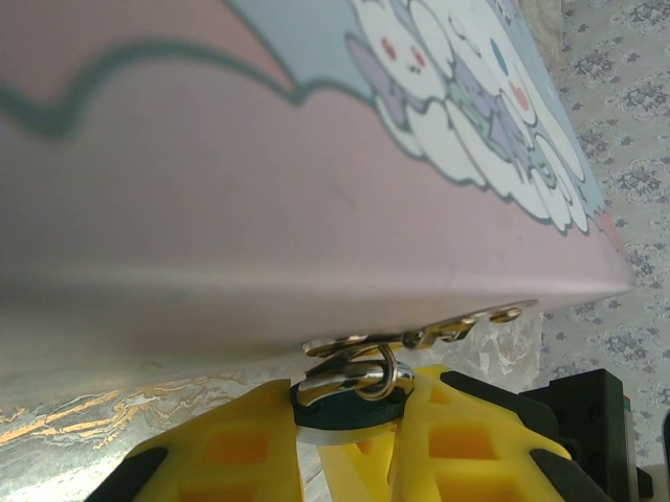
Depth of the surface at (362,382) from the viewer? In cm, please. 7.5 cm
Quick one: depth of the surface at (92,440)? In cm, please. 12.6 cm
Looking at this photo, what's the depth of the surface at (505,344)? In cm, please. 44.5 cm
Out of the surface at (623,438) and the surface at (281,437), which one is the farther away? the surface at (623,438)
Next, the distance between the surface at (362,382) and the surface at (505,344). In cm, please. 41.7 cm
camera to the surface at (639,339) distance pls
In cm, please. 56.1 cm
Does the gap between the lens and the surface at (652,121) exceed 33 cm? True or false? true
